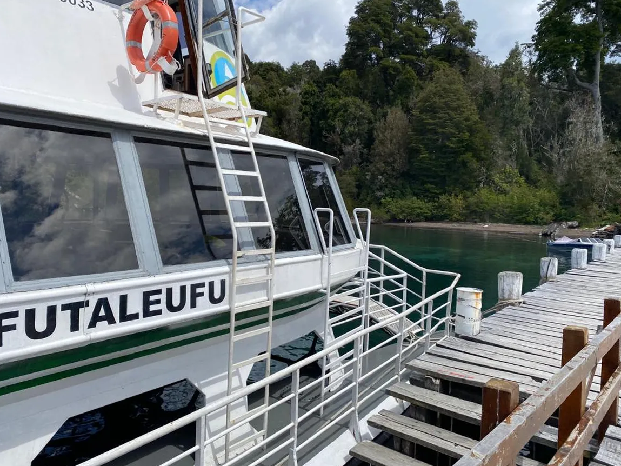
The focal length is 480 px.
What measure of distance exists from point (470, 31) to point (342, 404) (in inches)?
2761

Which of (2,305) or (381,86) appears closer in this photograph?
(2,305)

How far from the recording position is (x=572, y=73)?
173 feet

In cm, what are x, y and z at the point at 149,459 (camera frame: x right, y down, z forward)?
(-149, 211, 443)

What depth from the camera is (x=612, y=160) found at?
42287 mm

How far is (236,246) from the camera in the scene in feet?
13.6

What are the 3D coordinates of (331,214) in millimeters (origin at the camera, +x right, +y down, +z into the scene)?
(220, -199, 5094)

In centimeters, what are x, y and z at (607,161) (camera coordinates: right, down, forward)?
(2632, -634, 4216)

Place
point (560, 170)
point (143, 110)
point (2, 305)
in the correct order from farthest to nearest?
point (560, 170) > point (143, 110) > point (2, 305)

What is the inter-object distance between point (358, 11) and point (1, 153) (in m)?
71.6

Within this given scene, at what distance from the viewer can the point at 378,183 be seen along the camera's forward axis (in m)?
54.4

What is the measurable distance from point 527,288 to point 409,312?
17.8 metres

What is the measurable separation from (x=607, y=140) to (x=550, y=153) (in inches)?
222

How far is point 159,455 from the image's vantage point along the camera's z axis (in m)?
4.50

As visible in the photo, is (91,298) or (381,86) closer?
(91,298)

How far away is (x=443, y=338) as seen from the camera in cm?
648

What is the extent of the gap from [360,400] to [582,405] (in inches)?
101

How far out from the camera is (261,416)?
16.6 ft

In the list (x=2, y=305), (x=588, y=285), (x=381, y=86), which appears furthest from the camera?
(x=381, y=86)

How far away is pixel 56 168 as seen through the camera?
3498mm

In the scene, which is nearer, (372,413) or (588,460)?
(588,460)

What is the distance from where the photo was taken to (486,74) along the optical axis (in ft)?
182

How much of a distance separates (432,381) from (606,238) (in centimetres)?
3071
